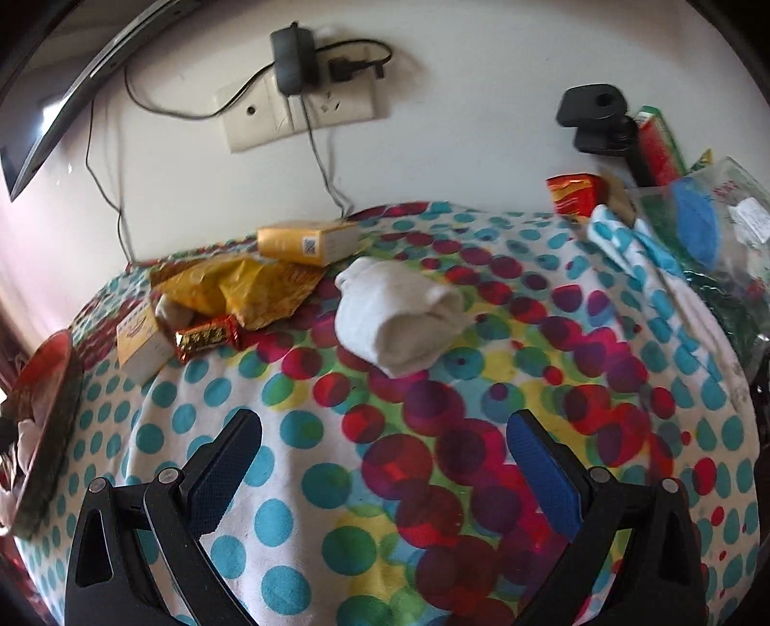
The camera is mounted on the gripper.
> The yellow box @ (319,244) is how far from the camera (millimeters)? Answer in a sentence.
From the viewpoint of this photo, the yellow box @ (319,244) is 228 millimeters away.
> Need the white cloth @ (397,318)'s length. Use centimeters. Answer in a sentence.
Along its longest axis, the white cloth @ (397,318) measures 8.0 centimeters.
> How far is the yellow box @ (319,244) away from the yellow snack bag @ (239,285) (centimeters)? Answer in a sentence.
Measured point to point, the yellow box @ (319,244) and the yellow snack bag @ (239,285) are 7.2 centimeters apart.
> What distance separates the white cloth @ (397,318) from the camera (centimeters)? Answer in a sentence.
The white cloth @ (397,318) appears at a camera distance of 13.7 centimeters.
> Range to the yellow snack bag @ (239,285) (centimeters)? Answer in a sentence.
The estimated depth of the yellow snack bag @ (239,285) from the camera is 19.3 centimeters.
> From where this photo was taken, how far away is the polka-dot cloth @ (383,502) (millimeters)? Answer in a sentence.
The distance between the lens and the polka-dot cloth @ (383,502) is 118 millimeters.
